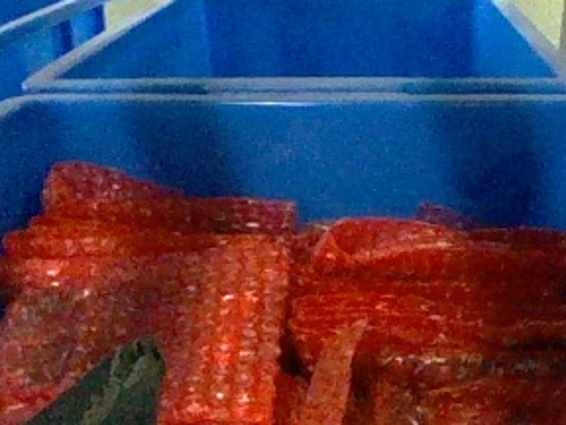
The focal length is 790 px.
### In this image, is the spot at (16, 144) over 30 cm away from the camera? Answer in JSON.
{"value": true}

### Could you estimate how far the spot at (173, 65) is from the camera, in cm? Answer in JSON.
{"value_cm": 76.8}

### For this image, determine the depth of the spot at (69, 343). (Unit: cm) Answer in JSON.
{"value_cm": 36.2}

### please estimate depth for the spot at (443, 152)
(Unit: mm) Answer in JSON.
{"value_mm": 461}

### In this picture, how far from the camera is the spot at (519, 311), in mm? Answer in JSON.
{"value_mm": 366}

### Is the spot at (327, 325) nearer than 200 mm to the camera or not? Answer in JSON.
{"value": false}

